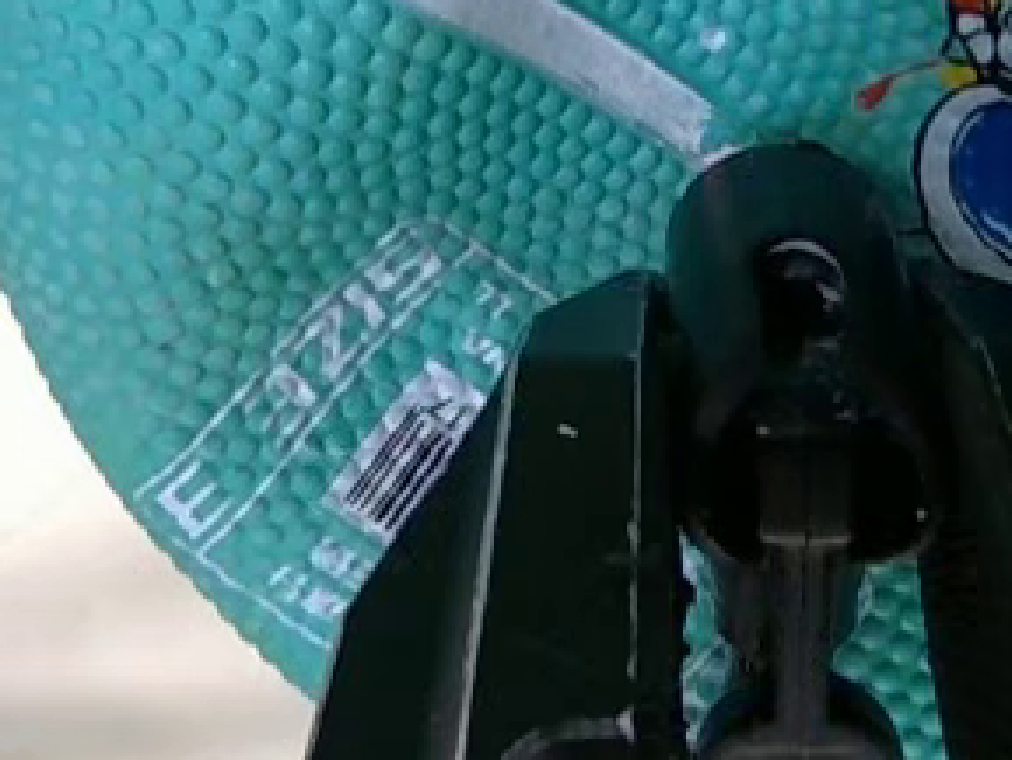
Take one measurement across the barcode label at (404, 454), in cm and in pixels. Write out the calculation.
Real size ≈ 1.4 cm
Endpoints: (355, 520), (460, 380)
Size in the image = √((460 − 355)² + (520 − 380)²) = 175 px
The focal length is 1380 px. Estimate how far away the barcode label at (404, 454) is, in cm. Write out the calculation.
Distance from the camera = focal length × real size ÷ size in the image = 1380 × 1.4 ÷ 175 = 11.0 cm
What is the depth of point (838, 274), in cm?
8.9
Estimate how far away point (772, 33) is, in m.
0.104
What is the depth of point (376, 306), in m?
0.106
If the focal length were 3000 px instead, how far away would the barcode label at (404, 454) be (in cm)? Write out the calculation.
Distance from the camera = focal length × real size ÷ size in the image = 3000 × 1.4 ÷ 175 = 24.0 cm
